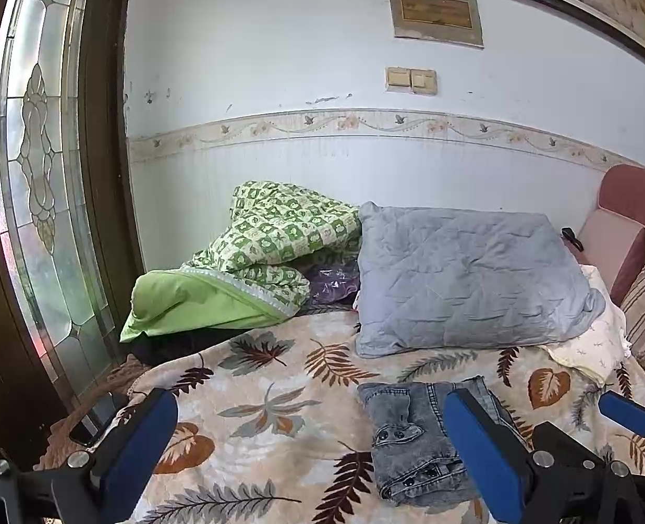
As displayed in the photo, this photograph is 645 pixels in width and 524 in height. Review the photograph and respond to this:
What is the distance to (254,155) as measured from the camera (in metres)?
1.064

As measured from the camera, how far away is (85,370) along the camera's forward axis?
798 millimetres

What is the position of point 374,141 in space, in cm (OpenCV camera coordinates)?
(17.5, -40.4, 101.0)

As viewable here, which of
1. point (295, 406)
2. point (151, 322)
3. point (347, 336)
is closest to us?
point (295, 406)

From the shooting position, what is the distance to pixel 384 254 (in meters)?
0.767

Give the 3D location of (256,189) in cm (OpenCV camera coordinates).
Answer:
(-21.0, -23.8, 100.0)

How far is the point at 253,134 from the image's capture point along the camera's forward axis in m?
1.042

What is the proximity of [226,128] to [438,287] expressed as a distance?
2.881 feet

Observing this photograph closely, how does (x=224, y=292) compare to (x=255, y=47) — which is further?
(x=255, y=47)

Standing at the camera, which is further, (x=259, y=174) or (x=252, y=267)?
(x=259, y=174)

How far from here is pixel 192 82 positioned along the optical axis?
0.994 metres

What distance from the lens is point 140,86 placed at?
100.1 centimetres

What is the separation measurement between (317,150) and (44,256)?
92.9cm

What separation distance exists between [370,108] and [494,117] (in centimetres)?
43.8

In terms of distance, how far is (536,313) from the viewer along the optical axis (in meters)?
0.612

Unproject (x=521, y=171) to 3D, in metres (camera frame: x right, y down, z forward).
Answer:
(0.716, -0.346, 0.969)

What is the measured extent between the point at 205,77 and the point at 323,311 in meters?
0.935

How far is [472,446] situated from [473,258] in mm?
716

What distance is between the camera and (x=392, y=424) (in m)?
0.408

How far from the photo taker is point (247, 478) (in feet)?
1.184

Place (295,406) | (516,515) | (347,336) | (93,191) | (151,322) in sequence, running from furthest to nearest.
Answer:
(93,191)
(347,336)
(151,322)
(295,406)
(516,515)

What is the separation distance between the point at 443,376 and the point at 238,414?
1.355 ft

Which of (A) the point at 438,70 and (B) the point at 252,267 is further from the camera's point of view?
(A) the point at 438,70
